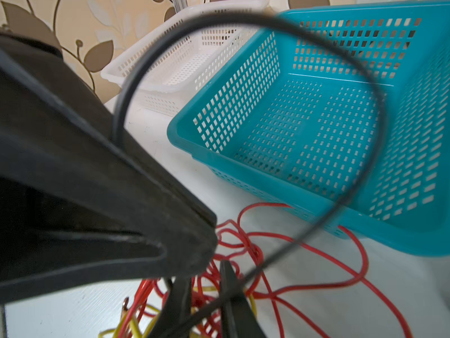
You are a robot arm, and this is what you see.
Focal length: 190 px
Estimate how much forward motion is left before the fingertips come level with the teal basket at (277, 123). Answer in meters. Around 0.269m forward.
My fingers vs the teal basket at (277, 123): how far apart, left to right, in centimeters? About 13.4cm right, I think.
